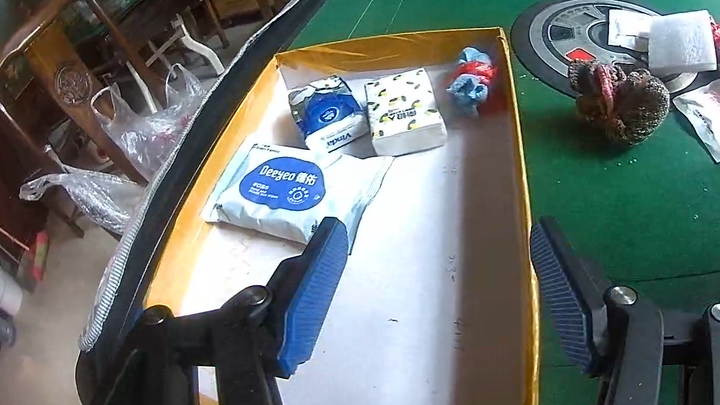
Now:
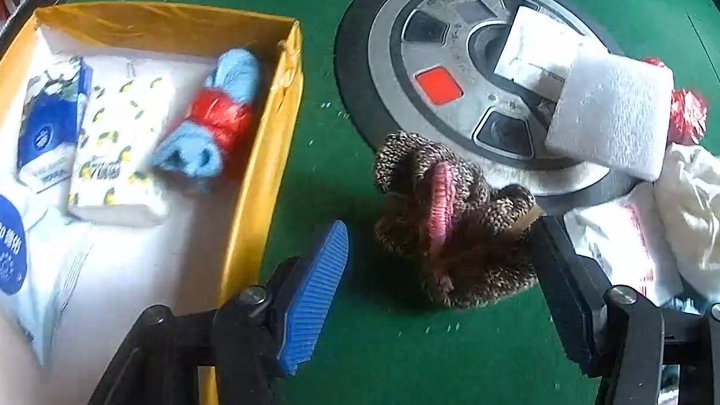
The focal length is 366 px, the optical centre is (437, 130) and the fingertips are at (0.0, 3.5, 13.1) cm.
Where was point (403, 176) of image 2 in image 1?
[583, 79]
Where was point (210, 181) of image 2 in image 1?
[479, 107]
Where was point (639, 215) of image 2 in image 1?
[718, 95]
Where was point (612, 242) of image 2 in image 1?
[705, 108]
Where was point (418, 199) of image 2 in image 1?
[594, 88]
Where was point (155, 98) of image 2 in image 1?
[424, 78]
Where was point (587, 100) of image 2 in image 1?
[664, 39]
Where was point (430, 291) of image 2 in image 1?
[613, 133]
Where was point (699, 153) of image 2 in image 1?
out of view
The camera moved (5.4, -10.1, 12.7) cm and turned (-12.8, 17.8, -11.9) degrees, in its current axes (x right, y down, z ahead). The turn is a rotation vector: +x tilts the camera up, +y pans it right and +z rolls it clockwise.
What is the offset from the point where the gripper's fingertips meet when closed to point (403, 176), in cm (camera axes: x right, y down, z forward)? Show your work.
Same point in image 1: (583, 79)
Lens distortion: small
Without the rotation = (583, 79) rotated by (12.8, -17.8, 11.9) degrees = (482, 18)
Shift in y = 18 - 176 = -158 px
Pixels from centre = 18 - 130 = -112 px
Depth = (focal length * move down - pixels from centre * move ahead) / shift = (366 * (-10.1) - (-112) * 12.7) / (-158) = (-3696.6 - (-1422.4)) / (-158) = -2274.2 / (-158) = 14.4 cm
Right of the camera = (x - centre x) * depth / focal length = (403 - 437) * 14.4 / 366 = -1.3 cm
Down from the camera = (y - centre y) * depth / focal length = (176 - 130) * 14.4 / 366 = 1.8 cm
From the fingertips = (right, down, depth) - fingertips = (-1.3, 1.8, 14.4) - (0.0, 3.5, 13.1) = (-1.3, -1.7, 1.3) cm
Would closing now pinch that exact spot? no
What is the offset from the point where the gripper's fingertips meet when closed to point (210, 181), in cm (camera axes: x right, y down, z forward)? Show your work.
Same point in image 1: (479, 107)
Lens distortion: too large to triangulate
Estimated depth ≈ 14.2 cm
Right of the camera ≈ -10.3 cm
Down from the camera ≈ 2.3 cm
From the fingertips = (right, down, depth) - fingertips = (-10.3, 2.3, 14.2) - (0.0, 3.5, 13.1) = (-10.3, -1.2, 1.1) cm
Would closing now pinch that exact spot? no
